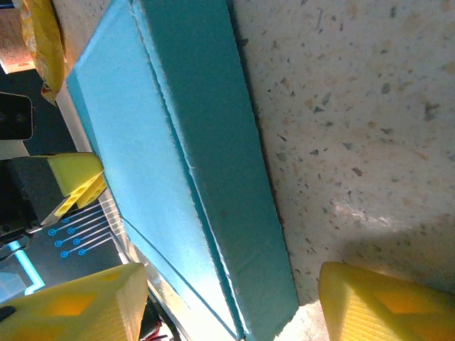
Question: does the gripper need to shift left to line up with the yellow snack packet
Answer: yes

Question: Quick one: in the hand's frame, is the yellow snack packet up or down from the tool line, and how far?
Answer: 8.2 centimetres up

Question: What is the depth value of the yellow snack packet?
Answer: 26.6 centimetres

